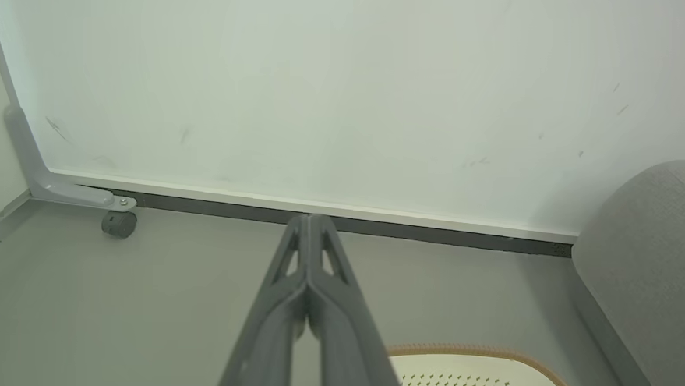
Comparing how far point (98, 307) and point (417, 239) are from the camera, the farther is point (417, 239).
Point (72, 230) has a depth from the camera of 69.7 cm.
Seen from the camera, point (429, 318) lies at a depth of 69.4 cm.
